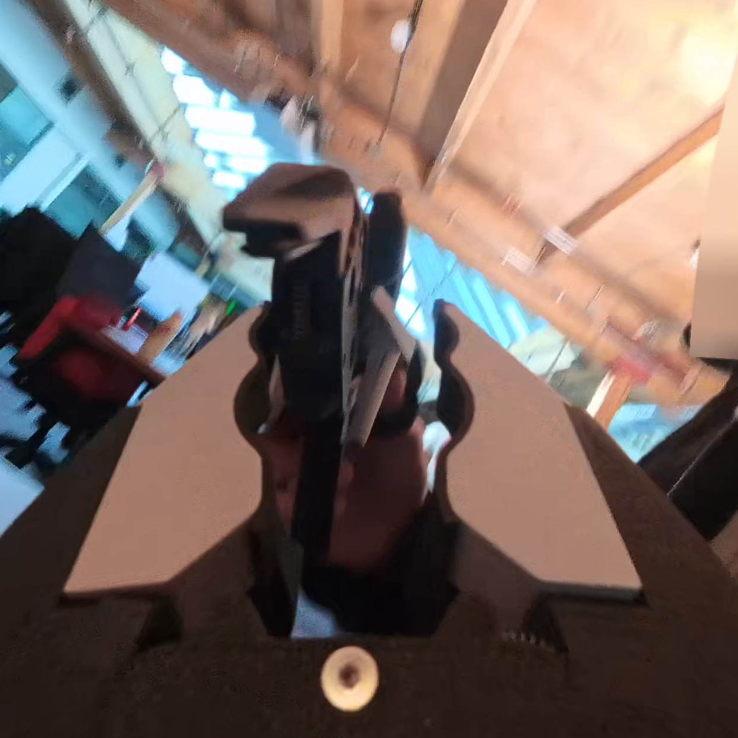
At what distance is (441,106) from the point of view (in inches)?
145.01

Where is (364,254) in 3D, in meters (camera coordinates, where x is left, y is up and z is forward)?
(0.002, 0.044, 0.176)

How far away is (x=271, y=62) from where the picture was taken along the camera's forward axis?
4.30m

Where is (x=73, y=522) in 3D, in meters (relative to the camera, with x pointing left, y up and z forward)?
(0.044, -0.022, 0.070)

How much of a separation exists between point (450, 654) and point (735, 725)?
0.03 meters

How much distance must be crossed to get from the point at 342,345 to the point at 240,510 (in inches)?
2.93

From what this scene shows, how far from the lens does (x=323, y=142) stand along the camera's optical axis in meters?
4.06

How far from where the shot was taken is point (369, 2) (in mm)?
3228

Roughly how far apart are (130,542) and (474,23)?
12.020 ft

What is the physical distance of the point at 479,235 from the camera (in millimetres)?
4354

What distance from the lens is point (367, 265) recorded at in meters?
0.19

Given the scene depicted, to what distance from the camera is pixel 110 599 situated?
0.06 m

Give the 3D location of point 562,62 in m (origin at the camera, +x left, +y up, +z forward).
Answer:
(-1.156, 1.856, 2.788)

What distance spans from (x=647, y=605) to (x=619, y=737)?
1.9 cm

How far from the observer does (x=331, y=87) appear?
13.288 feet

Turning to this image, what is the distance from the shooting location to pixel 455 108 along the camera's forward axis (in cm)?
360.7
